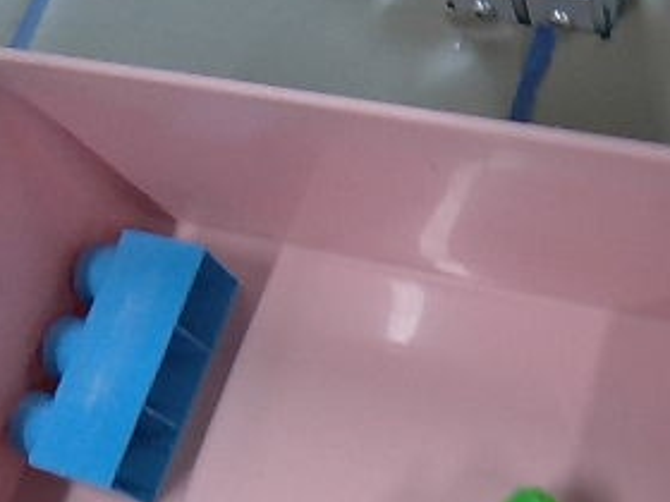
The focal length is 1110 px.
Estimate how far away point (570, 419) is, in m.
0.382
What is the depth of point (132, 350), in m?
0.404
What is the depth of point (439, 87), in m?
0.443
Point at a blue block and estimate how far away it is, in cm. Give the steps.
Pixel: (132, 364)
Edge pixels: (77, 481), (170, 240)
Apparent size = √((170 - 77)² + (481 - 240)²) = 258 px
Actual size ≈ 9.5 cm
Depth = focal length · actual size / apparent size = 1110 · 9.5 / 258 = 40.9 cm
